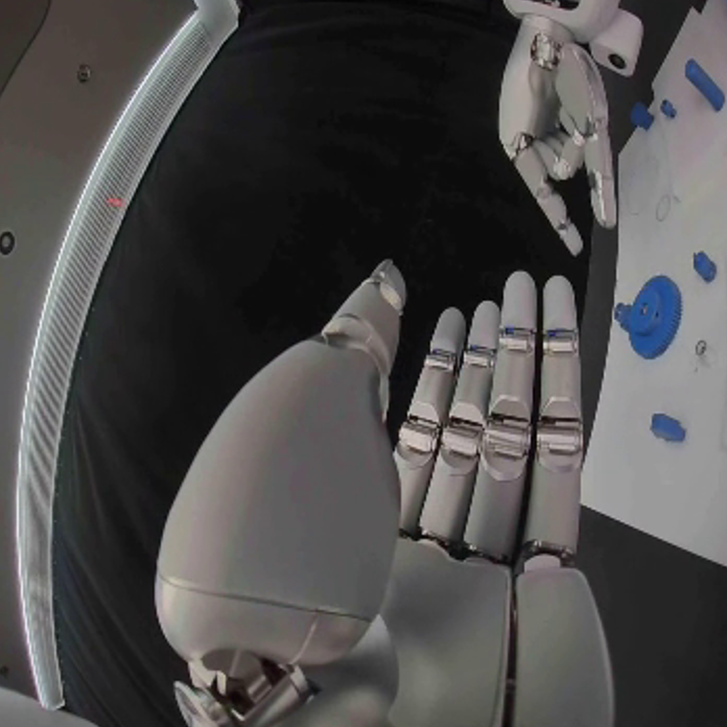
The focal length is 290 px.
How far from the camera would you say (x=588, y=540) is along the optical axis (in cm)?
19.9

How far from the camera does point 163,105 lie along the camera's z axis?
0.862m

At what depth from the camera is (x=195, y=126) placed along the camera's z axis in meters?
0.844

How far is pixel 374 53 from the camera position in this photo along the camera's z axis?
733 mm

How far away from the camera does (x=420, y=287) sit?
59.5 cm

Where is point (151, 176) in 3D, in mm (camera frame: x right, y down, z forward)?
(-837, -601, 856)

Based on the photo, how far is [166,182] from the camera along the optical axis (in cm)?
82.0

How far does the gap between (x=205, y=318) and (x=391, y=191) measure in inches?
21.20

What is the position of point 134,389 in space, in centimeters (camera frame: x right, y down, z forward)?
(-69.2, 6.0, 69.9)

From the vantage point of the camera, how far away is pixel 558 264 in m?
0.568

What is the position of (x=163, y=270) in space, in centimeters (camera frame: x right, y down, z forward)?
(-61.9, -23.5, 74.4)

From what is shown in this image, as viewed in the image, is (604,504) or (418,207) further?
(418,207)

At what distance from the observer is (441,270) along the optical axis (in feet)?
1.940

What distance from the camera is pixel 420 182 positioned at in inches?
24.85

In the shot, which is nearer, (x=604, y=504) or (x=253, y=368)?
(x=604, y=504)

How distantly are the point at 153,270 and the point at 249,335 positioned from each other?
45.8 cm

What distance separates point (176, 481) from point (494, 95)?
122.5 centimetres

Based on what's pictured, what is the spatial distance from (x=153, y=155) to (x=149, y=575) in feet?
4.117

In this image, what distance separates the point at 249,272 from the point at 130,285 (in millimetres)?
521
